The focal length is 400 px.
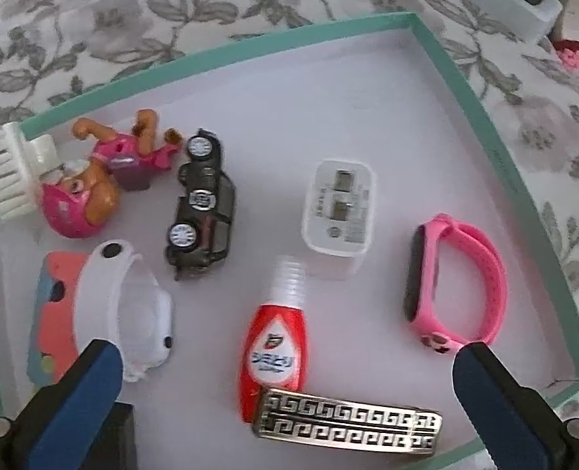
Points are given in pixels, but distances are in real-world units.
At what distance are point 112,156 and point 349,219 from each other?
0.397 ft

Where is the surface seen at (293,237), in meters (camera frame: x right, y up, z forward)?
(0.002, -0.001, 0.195)

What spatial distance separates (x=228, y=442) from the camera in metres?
0.164

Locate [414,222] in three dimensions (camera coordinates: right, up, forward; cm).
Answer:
(6.3, 0.6, 19.5)

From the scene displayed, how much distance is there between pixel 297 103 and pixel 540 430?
201mm

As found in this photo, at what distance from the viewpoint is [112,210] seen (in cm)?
18.1

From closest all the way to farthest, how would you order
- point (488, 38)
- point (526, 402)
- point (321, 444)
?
point (526, 402)
point (321, 444)
point (488, 38)

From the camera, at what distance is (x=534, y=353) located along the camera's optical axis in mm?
170

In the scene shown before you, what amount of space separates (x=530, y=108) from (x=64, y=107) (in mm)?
291

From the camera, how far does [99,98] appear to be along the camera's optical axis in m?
0.202

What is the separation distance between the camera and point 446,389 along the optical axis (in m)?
0.168

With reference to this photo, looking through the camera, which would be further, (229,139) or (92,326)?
(229,139)

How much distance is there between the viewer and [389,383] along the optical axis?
0.171 metres

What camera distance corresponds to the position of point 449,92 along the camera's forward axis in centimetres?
20.7

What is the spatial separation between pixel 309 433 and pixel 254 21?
25.2cm

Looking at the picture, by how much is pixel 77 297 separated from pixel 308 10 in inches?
9.22

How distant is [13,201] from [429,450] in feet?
0.777

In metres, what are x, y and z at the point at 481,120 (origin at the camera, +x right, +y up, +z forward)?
(0.102, 0.060, 0.188)

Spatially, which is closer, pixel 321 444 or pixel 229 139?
pixel 321 444

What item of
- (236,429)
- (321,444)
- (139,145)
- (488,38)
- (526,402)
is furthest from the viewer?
(488,38)

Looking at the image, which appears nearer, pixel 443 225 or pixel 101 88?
pixel 443 225

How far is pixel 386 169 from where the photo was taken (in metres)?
0.206

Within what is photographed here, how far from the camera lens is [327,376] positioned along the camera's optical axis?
17.3 cm
